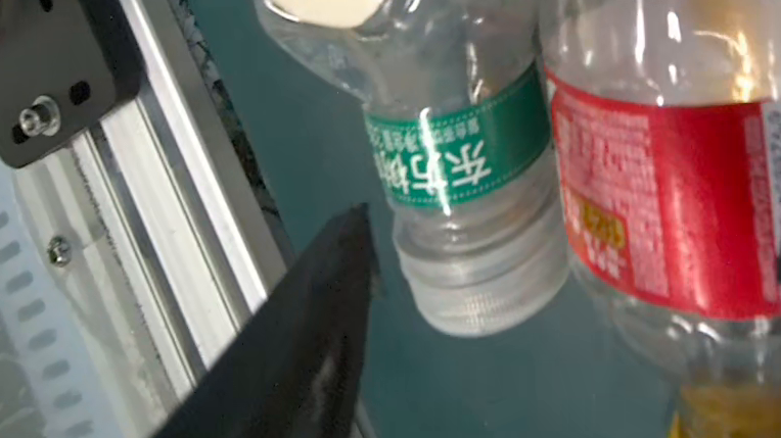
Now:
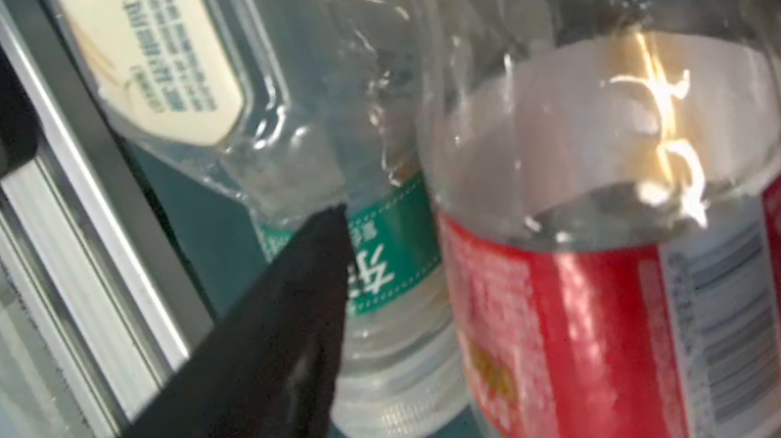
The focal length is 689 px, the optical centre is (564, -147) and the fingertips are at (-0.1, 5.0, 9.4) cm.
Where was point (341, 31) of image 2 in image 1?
out of view
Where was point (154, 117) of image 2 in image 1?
[308, 3]
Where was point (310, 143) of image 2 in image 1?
[441, 29]
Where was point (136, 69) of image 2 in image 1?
out of view
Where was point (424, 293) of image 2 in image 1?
[519, 188]
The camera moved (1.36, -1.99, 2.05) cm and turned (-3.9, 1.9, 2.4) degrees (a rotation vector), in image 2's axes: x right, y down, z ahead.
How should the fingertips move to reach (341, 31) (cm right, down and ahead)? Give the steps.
Same point in image 1: out of view, so can't triangulate
Depth ≈ 10.6 cm
Right of the camera = (x - centre x) · depth / focal length = (341 - 564) · 10.6 / 689 = -3.4 cm
Down from the camera = (y - centre y) · depth / focal length = (31 - (-147)) · 10.6 / 689 = 2.7 cm
From the fingertips = (right, down, depth) - fingertips = (-3.4, 2.7, 10.6) - (-0.1, 5.0, 9.4) = (-3.3, -2.3, 1.2) cm
Between the fingers? no
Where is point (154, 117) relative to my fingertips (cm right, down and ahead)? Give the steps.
Same point in image 1: (308, 3)
Lens distortion: small
With the camera's turn undone = (308, 3) rotated by (3.9, -1.9, -2.4) degrees = (291, -33)
Shift in y = -33 - 117 = -150 px
Pixels from centre = -33 - (-147) = 114 px
Depth = (focal length · move down - pixels from centre · move ahead) / shift = (689 · (-1.99) - 114 · 2.05) / (-150) = (-1371.11 - 233.7) / (-150) = -1604.81 / (-150) = 10.7 cm
Right of the camera ≈ -6.4 cm
Down from the camera ≈ 3.9 cm
From the fingertips = (right, down, depth) - fingertips = (-6.4, 3.9, 10.7) - (-0.1, 5.0, 9.4) = (-6.3, -1.1, 1.3) cm
Between the fingers? no
